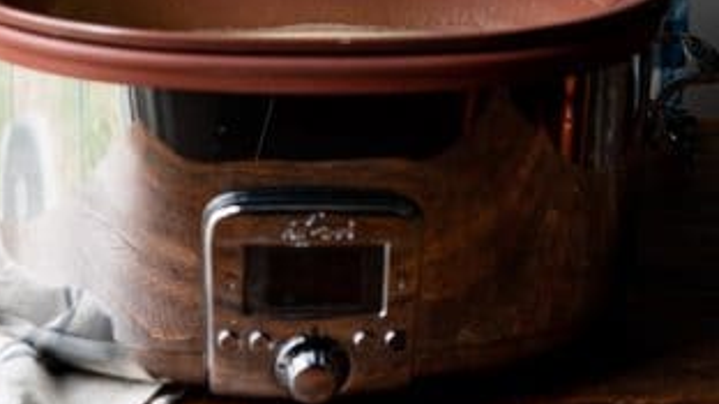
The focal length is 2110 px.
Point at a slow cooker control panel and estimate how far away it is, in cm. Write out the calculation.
Pixel: (309, 292)
Endpoints: (206, 328), (420, 250)
Size in the image = sqrt((420 - 206)**2 + (328 - 250)**2) = 228 px
Real size ~ 11.4 cm
Distance = focal length * real size / size in the image = 2110 * 11.4 / 228 = 105.5 cm
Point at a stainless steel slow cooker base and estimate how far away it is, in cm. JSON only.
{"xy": [298, 206], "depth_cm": 102.6}
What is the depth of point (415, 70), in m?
1.005
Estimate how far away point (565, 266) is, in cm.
108.3
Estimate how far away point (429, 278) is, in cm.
105.2
